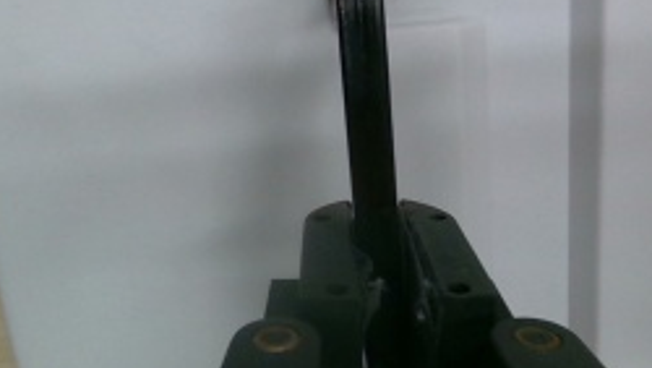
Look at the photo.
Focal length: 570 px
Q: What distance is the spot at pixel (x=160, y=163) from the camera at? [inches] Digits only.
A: 5.9
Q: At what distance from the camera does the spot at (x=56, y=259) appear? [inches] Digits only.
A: 6.0
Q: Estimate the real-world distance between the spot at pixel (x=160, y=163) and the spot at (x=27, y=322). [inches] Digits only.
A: 2.3
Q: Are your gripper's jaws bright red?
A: No, the jaws are black.
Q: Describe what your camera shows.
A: A dark gripper at the bottom of the view has a long, thin black object between its jaws, set against a pale whitish-grey background with a darker grey vertical strip on the right.
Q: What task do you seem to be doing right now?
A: I seem to be holding a long, thin black object between my jaws over a pale surface, though what I'm doing with it isn't clear.
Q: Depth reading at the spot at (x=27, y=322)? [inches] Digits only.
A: 6.1
